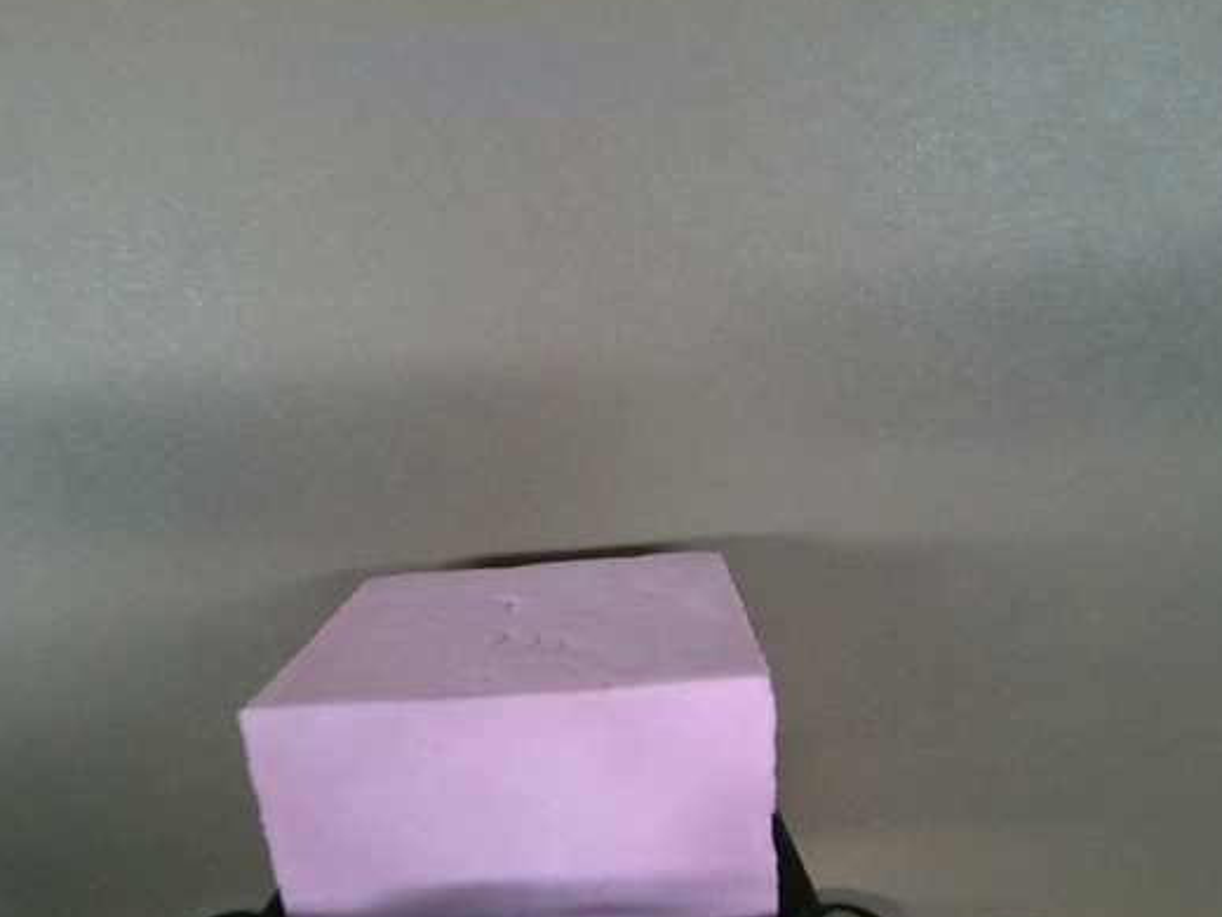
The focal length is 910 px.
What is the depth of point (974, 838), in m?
0.19
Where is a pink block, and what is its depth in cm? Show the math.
Pixel: (513, 777)
Edges: (266, 838), (775, 798)
Size in the image = √((775 − 266)² + (838 − 798)²) = 511 px
True size ≈ 6.2 cm
Depth = focal length × true size / size in the image = 910 × 6.2 / 511 = 11.0 cm
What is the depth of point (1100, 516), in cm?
17.5
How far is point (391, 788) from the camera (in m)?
0.11
